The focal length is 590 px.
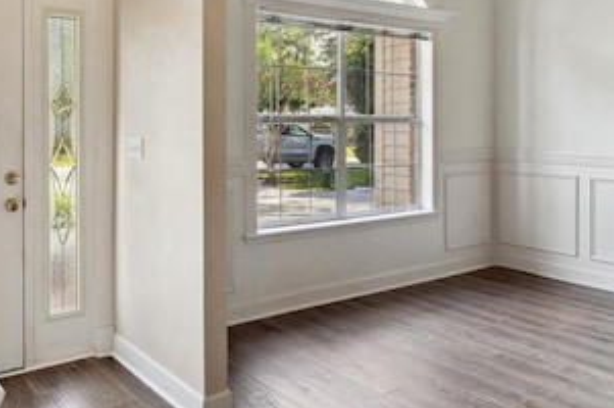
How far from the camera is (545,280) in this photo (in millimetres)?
5509

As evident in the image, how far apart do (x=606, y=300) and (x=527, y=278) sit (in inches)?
26.9

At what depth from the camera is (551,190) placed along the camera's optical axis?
552cm

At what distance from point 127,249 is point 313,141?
1834 mm

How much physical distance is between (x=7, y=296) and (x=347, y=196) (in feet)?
8.82

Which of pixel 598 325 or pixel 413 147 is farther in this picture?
pixel 413 147

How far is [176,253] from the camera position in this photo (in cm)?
286

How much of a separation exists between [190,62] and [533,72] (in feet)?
12.6

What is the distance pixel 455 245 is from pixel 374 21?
2.17m

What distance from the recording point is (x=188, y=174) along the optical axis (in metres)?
2.71

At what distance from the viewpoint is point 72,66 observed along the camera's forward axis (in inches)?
122

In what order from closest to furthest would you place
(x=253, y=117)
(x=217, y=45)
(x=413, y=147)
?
(x=217, y=45), (x=253, y=117), (x=413, y=147)

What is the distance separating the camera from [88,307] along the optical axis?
3.33 meters

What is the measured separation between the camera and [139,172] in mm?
3086

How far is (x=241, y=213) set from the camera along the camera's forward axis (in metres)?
4.09

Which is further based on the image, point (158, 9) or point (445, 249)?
point (445, 249)

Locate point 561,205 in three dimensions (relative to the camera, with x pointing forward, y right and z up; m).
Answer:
(5.46, 2.12, 0.04)

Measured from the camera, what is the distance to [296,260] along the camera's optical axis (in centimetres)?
444

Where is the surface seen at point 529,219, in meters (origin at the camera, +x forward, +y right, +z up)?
(5.70, 1.93, -0.09)

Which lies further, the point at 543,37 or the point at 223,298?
the point at 543,37

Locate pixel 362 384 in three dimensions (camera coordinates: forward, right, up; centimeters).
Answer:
(331, 26, -92)

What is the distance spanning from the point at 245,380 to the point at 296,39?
2425 mm

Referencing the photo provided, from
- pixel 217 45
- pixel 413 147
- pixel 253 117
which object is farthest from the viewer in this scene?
pixel 413 147
